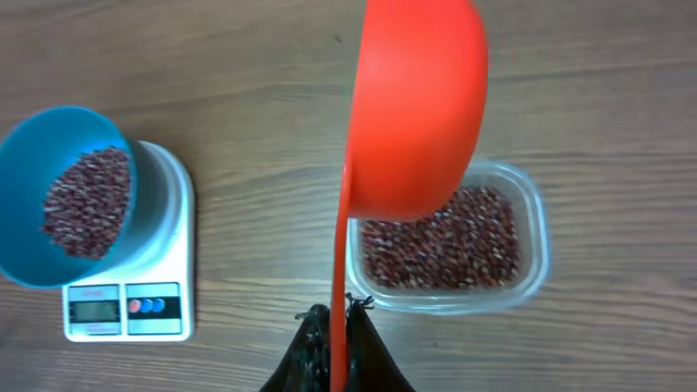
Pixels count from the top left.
Prompt: Length of the straight line joining the spot at <318, 303> and the spot at <215, 345>? In centimetres, please. Tell me briefly.
Response: About 12.3 cm apart.

Prompt: From where this photo was taken, how far away is the spot at <547, 210>? In centimetres, please. Tell me briefly.
Response: Estimated at 33.8 cm.

Prompt: Could you estimate how far the spot at <215, 345> is from the camera? In centimetres, please. Tell me briefly.
Response: 37.6 cm or so.

Prompt: The spot at <318, 303> is how far from the camera? In centimetres, please. Tell me briefly.
Response: About 36.4 cm.

